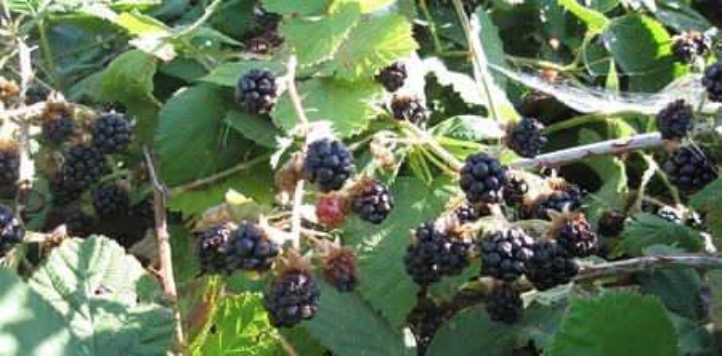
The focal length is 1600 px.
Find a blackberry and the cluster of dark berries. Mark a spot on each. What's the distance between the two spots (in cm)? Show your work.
Blackberry: at (437, 254), depth ≈ 62.3 cm
Cluster of dark berries: at (235, 249), depth ≈ 59.4 cm
Offset in the image plane ≈ 7.6 cm
Depth offset = 62.3 - 59.4 = 2.9 cm
Total distance = √(offset in the image plane² + depth offset²) = √(7.6² + 2.9²) = 8.1 cm
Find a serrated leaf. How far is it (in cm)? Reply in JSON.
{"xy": [329, 106], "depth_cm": 72.4}
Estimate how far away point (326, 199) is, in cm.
63.7
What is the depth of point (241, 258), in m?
0.59
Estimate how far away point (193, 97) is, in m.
0.76
